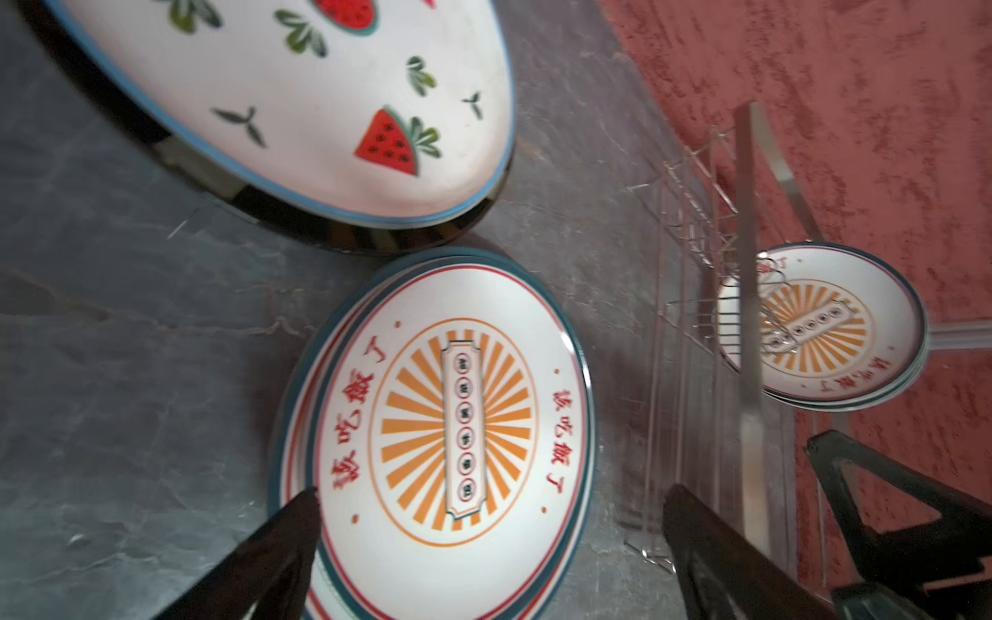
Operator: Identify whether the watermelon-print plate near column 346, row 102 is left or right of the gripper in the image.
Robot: Left.
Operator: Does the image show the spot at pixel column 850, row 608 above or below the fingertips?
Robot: Below.
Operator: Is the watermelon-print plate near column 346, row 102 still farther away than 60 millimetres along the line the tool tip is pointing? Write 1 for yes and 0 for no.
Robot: 1
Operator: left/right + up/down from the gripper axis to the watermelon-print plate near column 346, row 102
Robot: Left 66 millimetres and up 95 millimetres.
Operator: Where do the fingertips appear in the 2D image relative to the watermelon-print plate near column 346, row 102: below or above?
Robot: Below.
